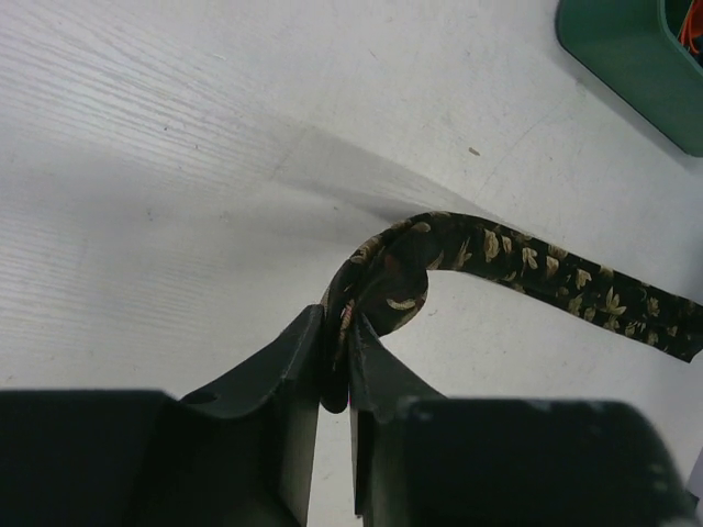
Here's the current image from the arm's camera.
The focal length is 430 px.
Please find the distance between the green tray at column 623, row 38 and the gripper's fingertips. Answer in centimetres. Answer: Distance is 30.4 cm.
